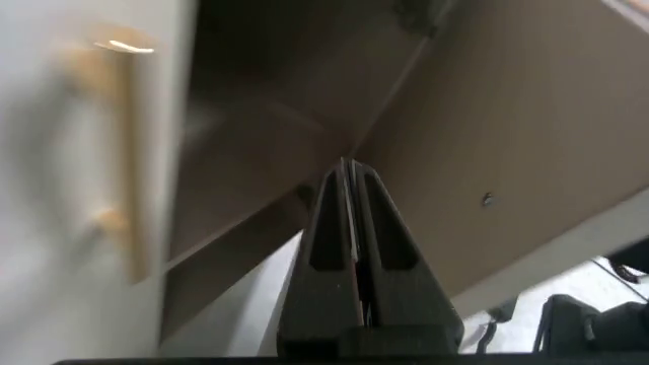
* **estimated depth of pixel (408, 61) (centimetres):** 44.7
* **measured distance pixel (218, 26) to pixel (213, 131) (centimetres):** 23.6
* **pixel (261, 97) vs pixel (250, 288) closest:** pixel (261, 97)
* **point-to-point distance pixel (250, 288)–pixel (395, 76) (centimetres):** 54.0
* **pixel (218, 26) depth from viewpoint (centimetres):** 56.6
* **pixel (213, 131) distance from lens (centimetres):** 44.8
